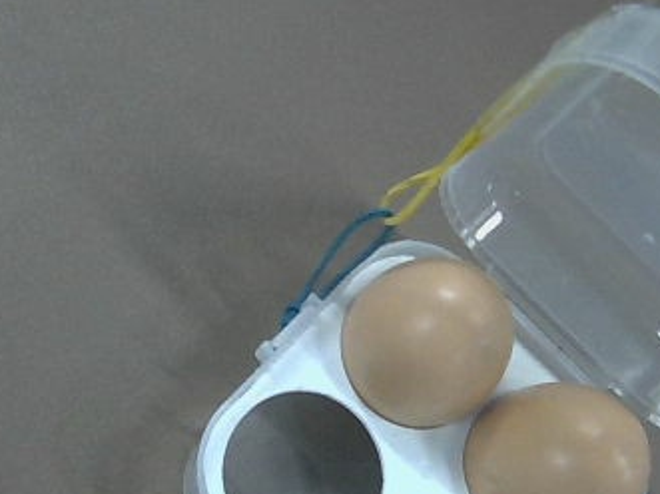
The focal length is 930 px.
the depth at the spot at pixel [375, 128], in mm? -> Roughly 313 millimetres.
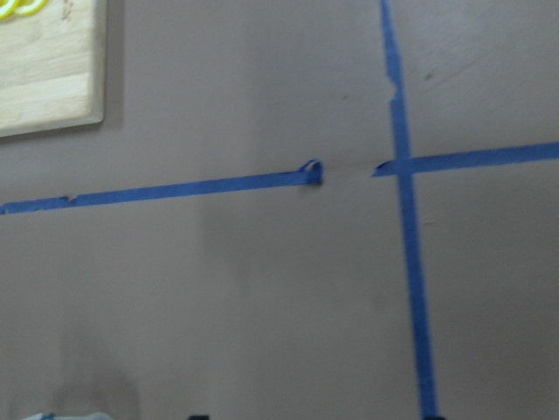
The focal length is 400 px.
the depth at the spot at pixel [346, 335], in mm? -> Roughly 265 millimetres.
